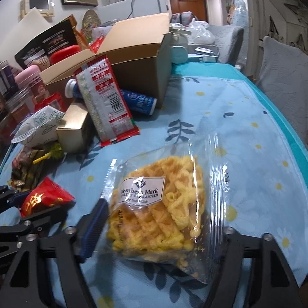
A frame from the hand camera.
As seen in the photo, which lies farther from the camera: the point at (72, 128) or the point at (244, 174)? Comparing how far the point at (72, 128) and the point at (244, 174) are from the camera, the farther is the point at (72, 128).
Distance of the point at (183, 141) from the lens? The z-distance from the camera to the point at (183, 141) is 177 mm.
From the camera's point of view, is the point at (135, 112) or the point at (246, 69) farther away? When the point at (246, 69) and the point at (135, 112) are compared by camera distance, the farther is the point at (246, 69).
What's the distance to the point at (218, 73) from the camera position? The range from the camera to the point at (218, 73) is 341 mm.
I want to know how far the point at (152, 177) is from the camera. The scene depth at the point at (152, 177) is 106 mm.
Estimate the true distance between the point at (218, 73) and the point at (246, 69). The real-world distance between the point at (218, 73) and the point at (246, 69) is approximately 1635 mm.
